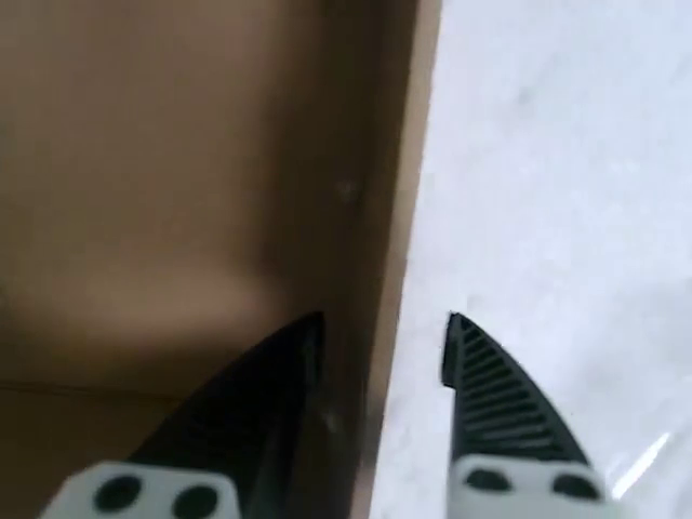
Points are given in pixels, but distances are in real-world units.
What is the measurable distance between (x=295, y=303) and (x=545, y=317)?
8.2 centimetres

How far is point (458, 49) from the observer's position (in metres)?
0.14

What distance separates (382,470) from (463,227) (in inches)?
3.48

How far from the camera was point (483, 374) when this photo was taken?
103mm

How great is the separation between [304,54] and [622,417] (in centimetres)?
16.1

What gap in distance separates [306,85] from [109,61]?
0.182 ft

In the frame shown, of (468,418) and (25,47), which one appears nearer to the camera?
(468,418)

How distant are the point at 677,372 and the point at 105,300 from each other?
0.628 feet

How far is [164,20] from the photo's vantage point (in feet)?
0.45

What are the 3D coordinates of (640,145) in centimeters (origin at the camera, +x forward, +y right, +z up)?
(15.2, 9.3, 3.4)

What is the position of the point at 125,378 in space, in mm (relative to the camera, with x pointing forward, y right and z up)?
(153, -66, -38)

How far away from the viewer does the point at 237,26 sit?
13.8 cm

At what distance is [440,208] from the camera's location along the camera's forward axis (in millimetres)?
152

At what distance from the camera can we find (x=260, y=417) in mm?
94

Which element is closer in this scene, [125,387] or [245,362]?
[245,362]

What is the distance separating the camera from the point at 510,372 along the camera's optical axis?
0.10 meters

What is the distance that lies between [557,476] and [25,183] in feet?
0.50

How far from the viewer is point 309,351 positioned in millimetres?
121

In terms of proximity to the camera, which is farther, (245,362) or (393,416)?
(393,416)

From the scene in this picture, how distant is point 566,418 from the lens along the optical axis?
0.560ft

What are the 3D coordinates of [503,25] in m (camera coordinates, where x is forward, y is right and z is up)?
(0.140, 0.046, 0.066)
